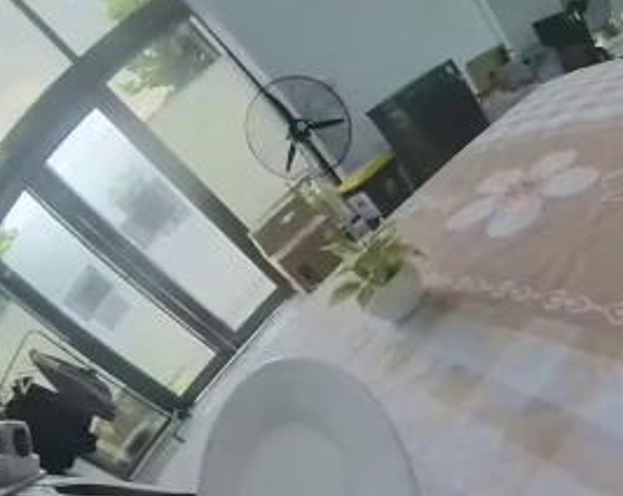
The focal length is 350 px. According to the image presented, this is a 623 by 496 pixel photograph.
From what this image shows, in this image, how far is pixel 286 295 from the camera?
3.36 meters

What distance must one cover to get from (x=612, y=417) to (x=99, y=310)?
3.43 metres

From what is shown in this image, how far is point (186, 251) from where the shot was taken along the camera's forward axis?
313.6 cm

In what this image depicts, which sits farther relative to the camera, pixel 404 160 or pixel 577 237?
pixel 404 160

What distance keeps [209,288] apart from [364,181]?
159.1cm

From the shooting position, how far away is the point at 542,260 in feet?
0.80

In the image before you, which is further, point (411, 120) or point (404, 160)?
point (404, 160)

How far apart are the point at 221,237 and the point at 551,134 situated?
9.749 feet

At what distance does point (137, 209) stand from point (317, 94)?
1.66 m

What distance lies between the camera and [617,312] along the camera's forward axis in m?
0.16

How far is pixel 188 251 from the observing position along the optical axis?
3147mm

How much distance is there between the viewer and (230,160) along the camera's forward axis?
10.533 ft

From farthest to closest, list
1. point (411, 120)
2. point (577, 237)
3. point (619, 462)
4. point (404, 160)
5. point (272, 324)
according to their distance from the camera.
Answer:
point (272, 324) > point (404, 160) > point (411, 120) > point (577, 237) > point (619, 462)

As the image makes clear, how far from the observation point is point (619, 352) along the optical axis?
13.5 cm

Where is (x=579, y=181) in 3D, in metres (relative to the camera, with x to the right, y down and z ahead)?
(0.254, -0.088, 0.300)

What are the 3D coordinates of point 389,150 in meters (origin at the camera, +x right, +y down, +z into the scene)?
(0.606, -0.817, 2.988)

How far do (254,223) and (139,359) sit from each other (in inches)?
60.15

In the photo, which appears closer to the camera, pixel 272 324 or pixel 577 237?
pixel 577 237

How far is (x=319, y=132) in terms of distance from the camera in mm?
2965

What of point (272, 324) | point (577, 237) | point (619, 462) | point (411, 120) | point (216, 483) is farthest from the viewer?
point (272, 324)

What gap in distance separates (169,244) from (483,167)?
296.4 cm

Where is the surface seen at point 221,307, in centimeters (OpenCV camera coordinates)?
(-81.1, 49.6, 322.1)

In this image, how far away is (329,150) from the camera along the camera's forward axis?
298.9cm
